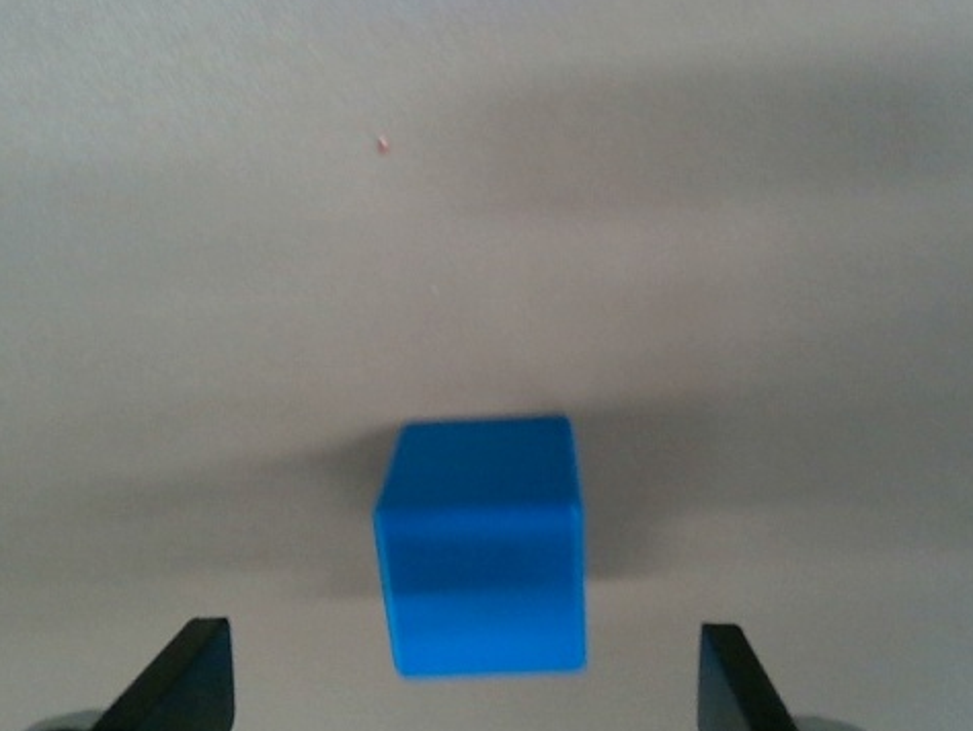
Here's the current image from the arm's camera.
Question: How much higher or lower than the tool line is the blue block, as seen by the wrist camera?
Options: up: 0.8 inches | down: 0.8 inches
Answer: up: 0.8 inches

Question: How much approach distance remains between the fingertips and the blue block?
Options: 1.9 inches | 0.9 inches | 4.1 inches
Answer: 0.9 inches

